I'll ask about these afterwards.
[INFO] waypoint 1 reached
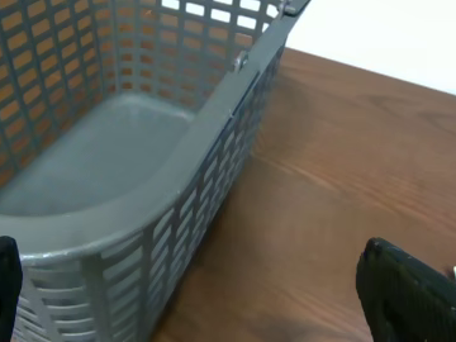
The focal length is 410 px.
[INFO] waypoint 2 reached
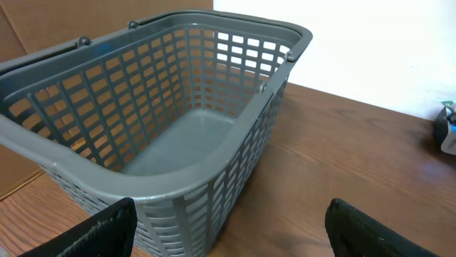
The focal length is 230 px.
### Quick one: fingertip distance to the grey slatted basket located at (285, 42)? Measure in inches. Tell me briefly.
15.7 inches, roughly.

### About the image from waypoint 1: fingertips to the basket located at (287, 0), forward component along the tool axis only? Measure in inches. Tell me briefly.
10.5 inches in the pointing direction.

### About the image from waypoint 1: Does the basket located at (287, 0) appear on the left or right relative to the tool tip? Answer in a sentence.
The answer is right.

